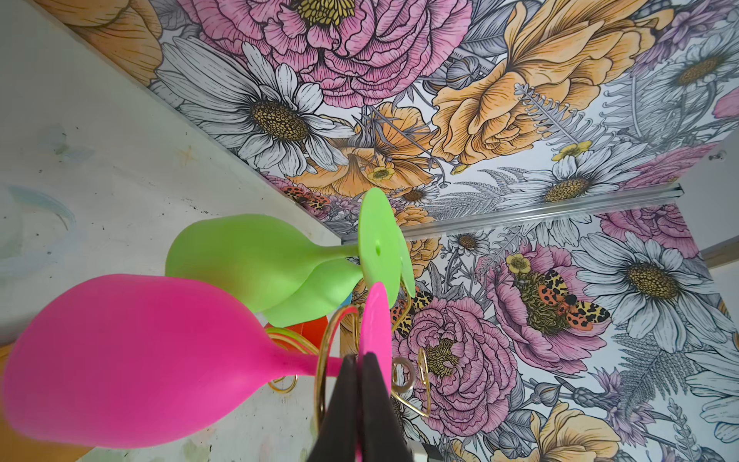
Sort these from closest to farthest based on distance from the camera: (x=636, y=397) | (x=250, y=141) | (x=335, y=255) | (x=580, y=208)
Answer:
(x=335, y=255), (x=250, y=141), (x=636, y=397), (x=580, y=208)

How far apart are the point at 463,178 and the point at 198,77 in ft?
1.873

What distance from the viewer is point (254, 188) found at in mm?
560

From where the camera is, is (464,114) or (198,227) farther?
(464,114)

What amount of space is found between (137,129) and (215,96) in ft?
0.385

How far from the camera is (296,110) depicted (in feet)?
1.467

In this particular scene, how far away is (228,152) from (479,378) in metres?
0.817

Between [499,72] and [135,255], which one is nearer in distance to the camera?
[135,255]

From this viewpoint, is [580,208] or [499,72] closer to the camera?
[499,72]

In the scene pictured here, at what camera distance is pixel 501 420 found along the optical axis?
0.668 meters

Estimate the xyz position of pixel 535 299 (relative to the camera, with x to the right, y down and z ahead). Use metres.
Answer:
(0.490, 0.201, 0.726)

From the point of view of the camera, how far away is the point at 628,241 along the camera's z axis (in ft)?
2.267

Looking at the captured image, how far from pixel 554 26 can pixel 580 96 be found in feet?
0.522

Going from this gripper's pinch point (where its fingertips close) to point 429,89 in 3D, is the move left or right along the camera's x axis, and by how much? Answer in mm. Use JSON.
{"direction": "right", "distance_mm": 113}

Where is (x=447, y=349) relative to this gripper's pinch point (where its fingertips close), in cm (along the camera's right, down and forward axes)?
(25.9, 29.8, 67.2)

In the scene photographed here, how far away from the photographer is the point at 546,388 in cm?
65.6

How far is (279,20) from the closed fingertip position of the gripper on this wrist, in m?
0.380

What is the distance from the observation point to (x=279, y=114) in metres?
0.453

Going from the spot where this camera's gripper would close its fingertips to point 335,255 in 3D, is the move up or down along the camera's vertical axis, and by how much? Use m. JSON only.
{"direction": "up", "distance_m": 0.029}

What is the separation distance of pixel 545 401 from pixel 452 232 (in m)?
0.472

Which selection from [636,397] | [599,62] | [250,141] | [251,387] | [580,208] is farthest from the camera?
[580,208]

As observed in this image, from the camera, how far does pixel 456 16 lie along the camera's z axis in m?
0.326

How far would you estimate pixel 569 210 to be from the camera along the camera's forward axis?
2.474 ft

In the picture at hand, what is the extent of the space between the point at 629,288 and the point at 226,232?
3.032 feet

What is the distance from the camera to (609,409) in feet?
1.981

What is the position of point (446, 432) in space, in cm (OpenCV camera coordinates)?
(23.4, 53.0, 70.3)

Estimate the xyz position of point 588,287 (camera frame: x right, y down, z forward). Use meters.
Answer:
(0.608, 0.162, 0.690)
